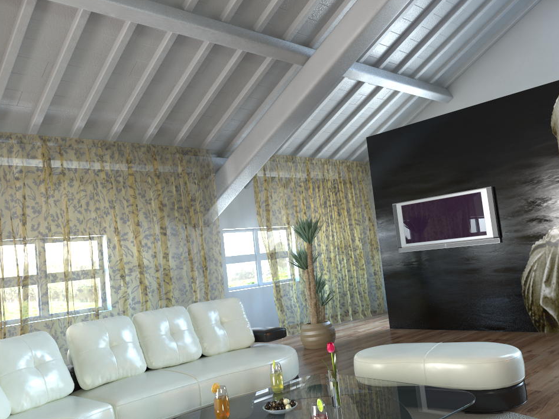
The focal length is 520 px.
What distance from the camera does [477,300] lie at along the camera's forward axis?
239 inches

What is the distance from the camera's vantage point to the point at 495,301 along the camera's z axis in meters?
5.91

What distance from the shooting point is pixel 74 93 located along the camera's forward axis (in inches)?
205

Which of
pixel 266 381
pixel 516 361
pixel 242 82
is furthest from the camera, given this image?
pixel 242 82

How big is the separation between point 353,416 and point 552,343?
3.37 meters

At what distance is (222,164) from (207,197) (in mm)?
5028

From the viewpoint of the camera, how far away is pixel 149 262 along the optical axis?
36.4ft

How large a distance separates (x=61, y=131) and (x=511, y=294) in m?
5.20

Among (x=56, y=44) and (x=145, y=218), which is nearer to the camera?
(x=56, y=44)

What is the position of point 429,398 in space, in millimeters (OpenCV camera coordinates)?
(749, 944, 2606)

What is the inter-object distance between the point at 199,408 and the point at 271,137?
3.62 metres

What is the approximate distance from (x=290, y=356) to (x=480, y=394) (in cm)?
137

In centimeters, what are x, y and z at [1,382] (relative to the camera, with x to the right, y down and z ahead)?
(-154, 96, 293)

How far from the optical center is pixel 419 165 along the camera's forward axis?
660 cm

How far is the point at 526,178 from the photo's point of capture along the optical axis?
18.5 feet

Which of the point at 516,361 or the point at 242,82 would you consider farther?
the point at 242,82

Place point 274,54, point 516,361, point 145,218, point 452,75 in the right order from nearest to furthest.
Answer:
point 516,361, point 274,54, point 452,75, point 145,218

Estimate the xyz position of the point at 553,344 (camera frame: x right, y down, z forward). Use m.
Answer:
(2.59, 1.27, 4.92)

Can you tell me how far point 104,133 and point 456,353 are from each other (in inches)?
172

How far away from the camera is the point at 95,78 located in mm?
5152

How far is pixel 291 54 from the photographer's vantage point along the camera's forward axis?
5629 millimetres

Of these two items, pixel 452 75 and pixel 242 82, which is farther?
pixel 452 75

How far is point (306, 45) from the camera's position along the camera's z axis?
6.01 metres
